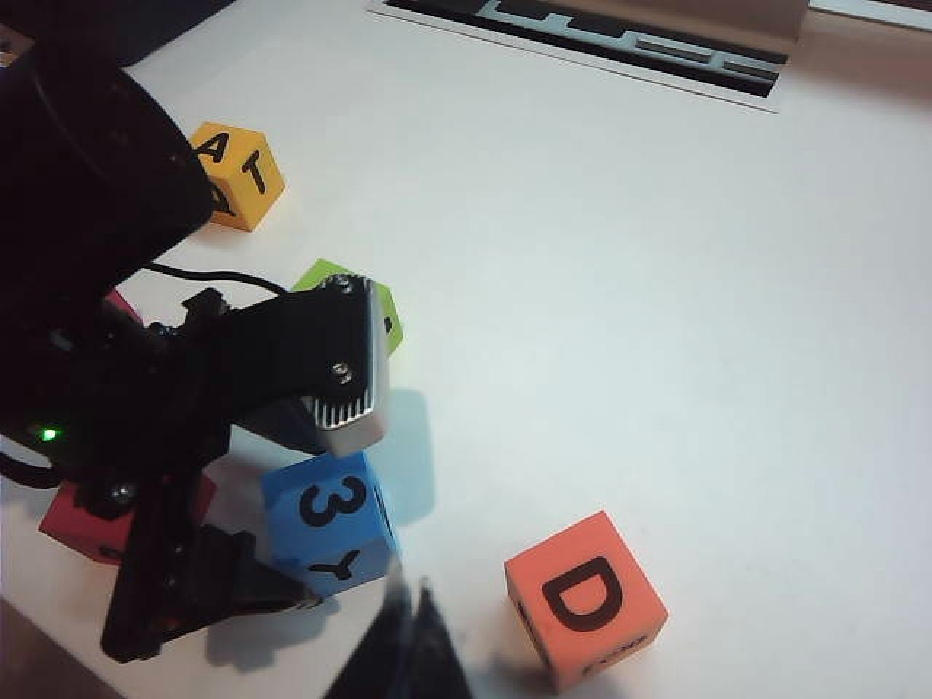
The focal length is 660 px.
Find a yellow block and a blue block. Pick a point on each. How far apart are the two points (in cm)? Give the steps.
Yellow block: at (238, 160), depth ≈ 45.8 cm
Blue block: at (331, 538), depth ≈ 29.9 cm
Difference across the image ≈ 23.6 cm
Depth difference = 45.8 - 29.9 = 15.9 cm
Distance = √(difference across the image² + depth difference²) = √(23.6² + 15.9²) = 28.5 cm
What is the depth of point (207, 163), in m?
0.457
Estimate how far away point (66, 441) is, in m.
0.223
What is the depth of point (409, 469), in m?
0.370
